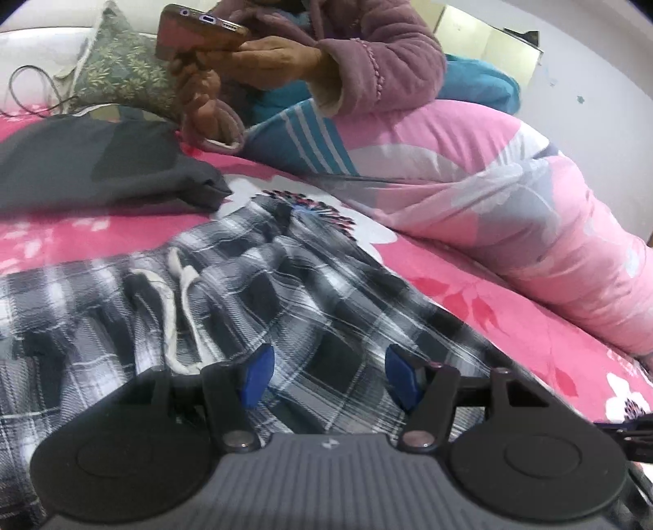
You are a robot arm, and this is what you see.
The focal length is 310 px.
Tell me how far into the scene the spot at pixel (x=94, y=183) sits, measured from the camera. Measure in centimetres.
20.1 cm
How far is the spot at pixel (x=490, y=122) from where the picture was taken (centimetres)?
39.4 cm
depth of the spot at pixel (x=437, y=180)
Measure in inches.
16.1 in
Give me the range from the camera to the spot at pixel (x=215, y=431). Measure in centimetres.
6.3 cm
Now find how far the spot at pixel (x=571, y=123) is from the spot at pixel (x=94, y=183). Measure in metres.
2.558 m
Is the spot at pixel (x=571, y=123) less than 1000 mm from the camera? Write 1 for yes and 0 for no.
0
